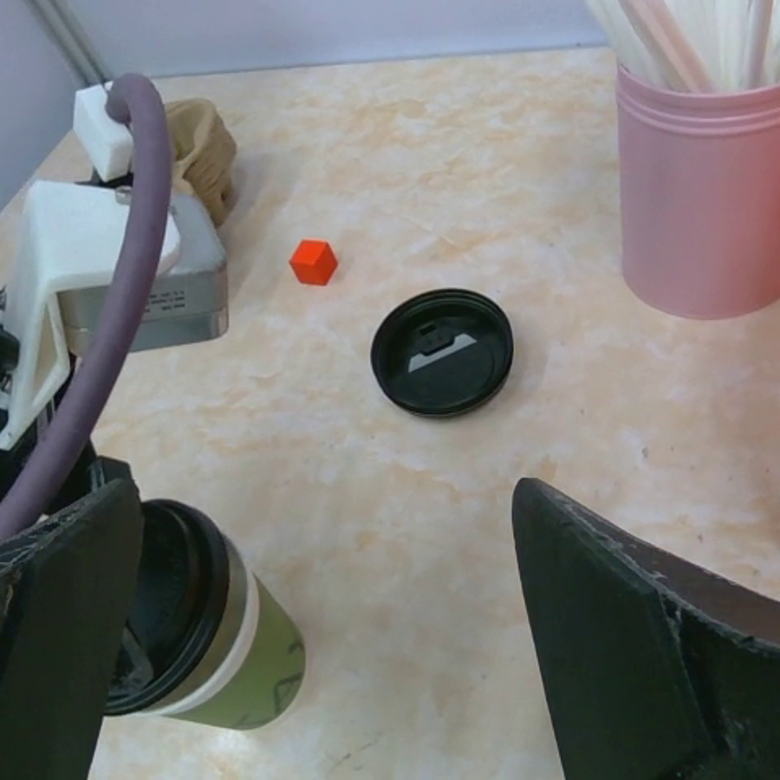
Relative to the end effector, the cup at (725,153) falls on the right.
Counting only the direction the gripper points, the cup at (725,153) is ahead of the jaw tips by 0.230m.
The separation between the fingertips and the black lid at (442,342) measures 0.335m.
